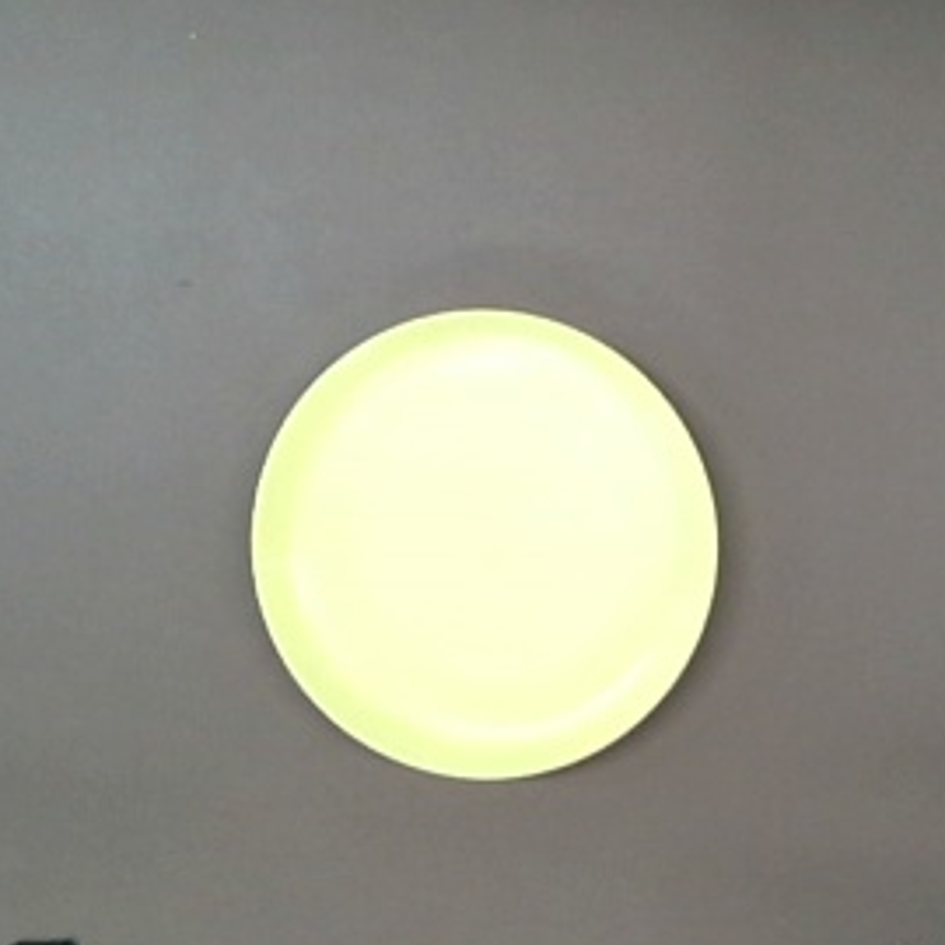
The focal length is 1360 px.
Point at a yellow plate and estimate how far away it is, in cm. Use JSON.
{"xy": [488, 512], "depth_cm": 54.9}
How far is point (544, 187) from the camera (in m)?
0.546
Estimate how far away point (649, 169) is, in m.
0.542
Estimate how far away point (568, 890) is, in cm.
55.6
